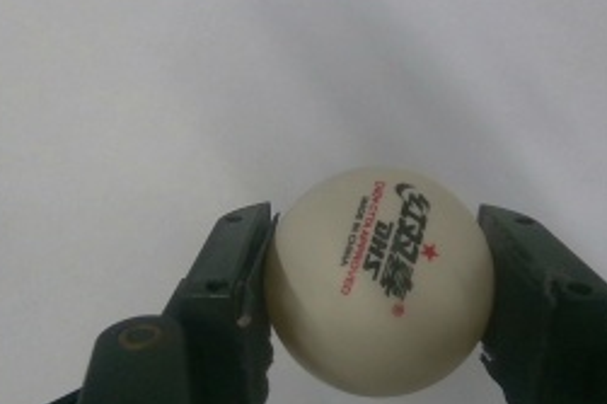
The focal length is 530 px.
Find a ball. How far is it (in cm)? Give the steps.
Pixel: (380, 257)
Opposite edges: (379, 168), (379, 395)
Span in the image = 395 - 168 = 227 px
True span ~ 3.8 cm
Distance = focal length * true span / span in the image = 530 * 3.8 / 227 = 8.9 cm
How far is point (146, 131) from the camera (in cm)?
20.5
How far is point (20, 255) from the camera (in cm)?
19.5
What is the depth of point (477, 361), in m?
0.203
